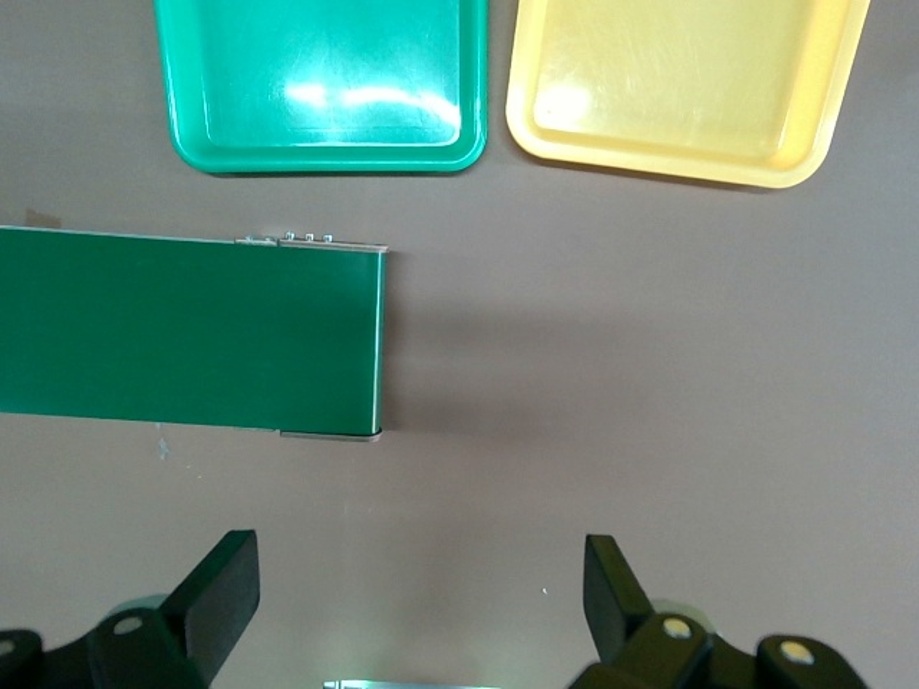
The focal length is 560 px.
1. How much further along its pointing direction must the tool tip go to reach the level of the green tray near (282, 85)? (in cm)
Roughly 32.0 centimeters
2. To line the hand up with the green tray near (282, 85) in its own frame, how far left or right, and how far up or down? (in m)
Left: 0.135 meters / up: 0.239 meters
